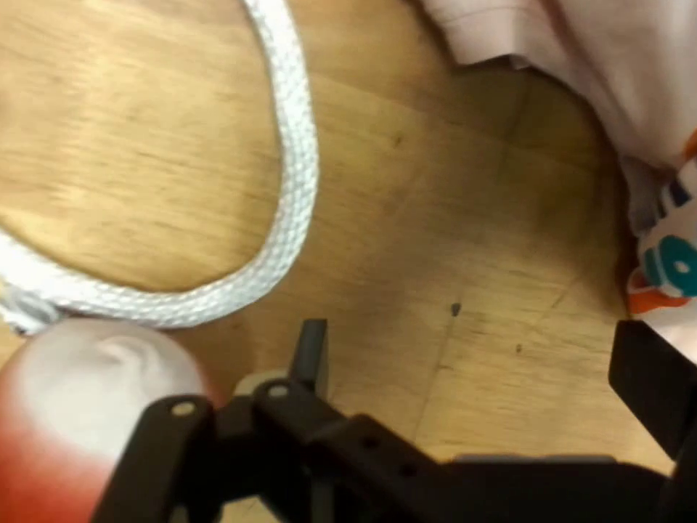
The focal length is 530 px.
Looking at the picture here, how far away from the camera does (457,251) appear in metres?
0.233

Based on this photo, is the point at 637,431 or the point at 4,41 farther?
the point at 637,431

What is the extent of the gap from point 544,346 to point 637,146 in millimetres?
101

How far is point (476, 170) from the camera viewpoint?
226mm

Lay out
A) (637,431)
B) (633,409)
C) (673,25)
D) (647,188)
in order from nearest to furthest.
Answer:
(633,409) < (673,25) < (647,188) < (637,431)

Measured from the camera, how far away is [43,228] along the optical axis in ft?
0.628

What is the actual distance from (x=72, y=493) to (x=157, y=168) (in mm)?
108

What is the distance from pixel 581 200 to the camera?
9.54 inches

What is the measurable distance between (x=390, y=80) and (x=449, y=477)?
16.5cm

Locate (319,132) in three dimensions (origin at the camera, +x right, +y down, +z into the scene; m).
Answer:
(-0.011, -0.050, 0.206)

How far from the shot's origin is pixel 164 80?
18.9 cm

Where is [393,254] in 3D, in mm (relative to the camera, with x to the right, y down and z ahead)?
(19, -3, 226)

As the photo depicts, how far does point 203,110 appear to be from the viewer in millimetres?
195

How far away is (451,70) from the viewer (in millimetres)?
213

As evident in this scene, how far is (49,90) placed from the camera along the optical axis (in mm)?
182

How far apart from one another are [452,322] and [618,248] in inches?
3.60

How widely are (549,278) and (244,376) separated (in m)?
0.146

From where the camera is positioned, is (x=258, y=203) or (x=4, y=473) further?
(x=258, y=203)

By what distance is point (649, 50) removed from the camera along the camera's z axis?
18.5 centimetres

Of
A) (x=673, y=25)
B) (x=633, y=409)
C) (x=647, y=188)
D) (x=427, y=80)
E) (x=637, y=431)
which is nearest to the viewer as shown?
(x=633, y=409)

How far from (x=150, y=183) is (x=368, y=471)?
5.85 inches

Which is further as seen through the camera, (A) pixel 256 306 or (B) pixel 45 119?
(A) pixel 256 306

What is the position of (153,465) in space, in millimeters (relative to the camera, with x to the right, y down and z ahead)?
(-33, 35, 92)
